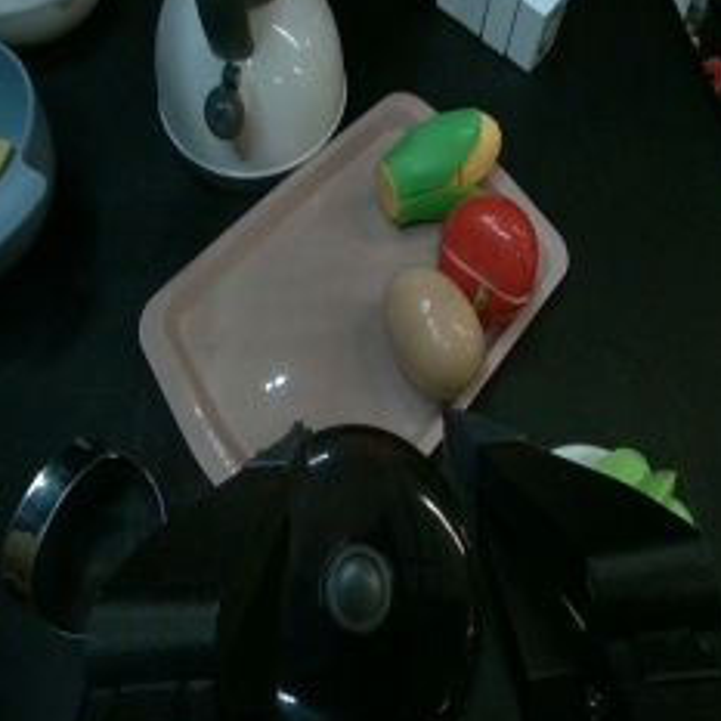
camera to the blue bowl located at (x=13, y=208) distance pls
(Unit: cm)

27.0

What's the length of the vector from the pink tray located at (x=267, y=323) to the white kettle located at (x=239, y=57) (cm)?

12.2

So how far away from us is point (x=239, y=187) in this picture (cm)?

34.5

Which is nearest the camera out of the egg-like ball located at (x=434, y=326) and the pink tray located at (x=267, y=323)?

egg-like ball

